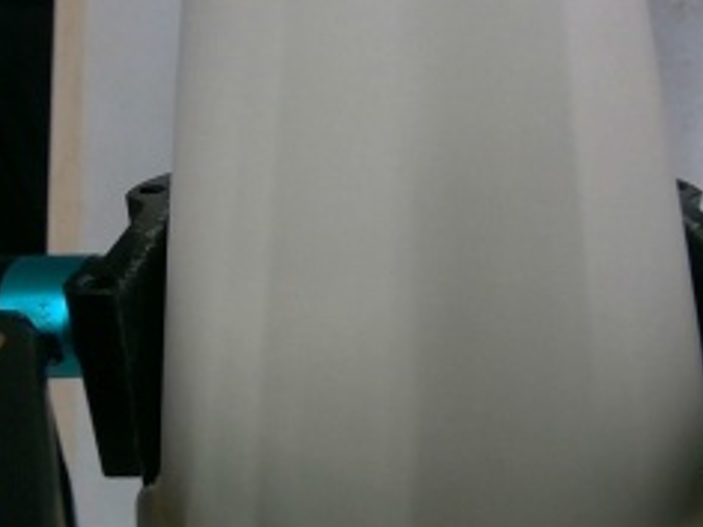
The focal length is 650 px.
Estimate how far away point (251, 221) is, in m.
0.07
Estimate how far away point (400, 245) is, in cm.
6.6
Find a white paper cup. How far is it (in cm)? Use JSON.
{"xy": [424, 189], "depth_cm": 6.7}
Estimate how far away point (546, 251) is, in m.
0.07
